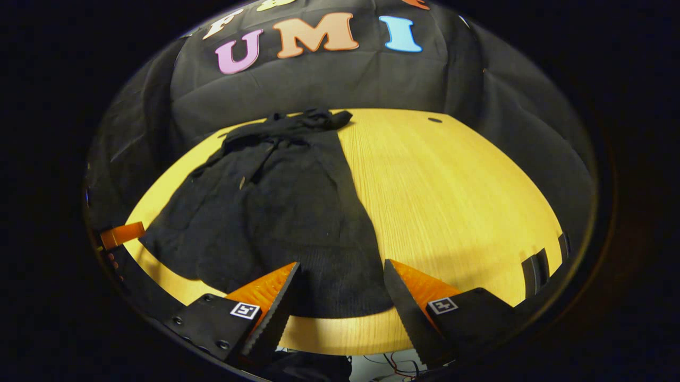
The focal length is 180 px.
Give me the range from the camera to the spot at 210,274. [metres] No need to be exact. 0.14 m
Give me the range from the camera to the table at 451,201. [metres] No need to be exact. 0.20 m
Give me the range from the camera to the spot at 348,237. [metres] No need to be exact. 0.17 m
Give me the range from the camera to the spot at 263,178. [metres] No need to be exact. 0.26 m
Give me the range from the camera to the spot at 414,90. [metres] No need to be exact. 0.54 m
Give me the range from the camera to the spot at 271,308. [metres] No need to be exact. 0.08 m
